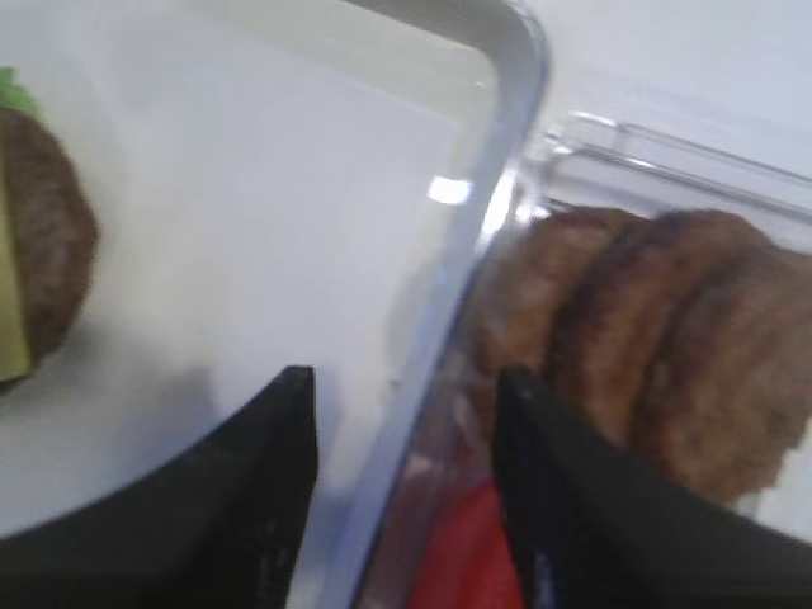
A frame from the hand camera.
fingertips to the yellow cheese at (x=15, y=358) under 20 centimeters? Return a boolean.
true

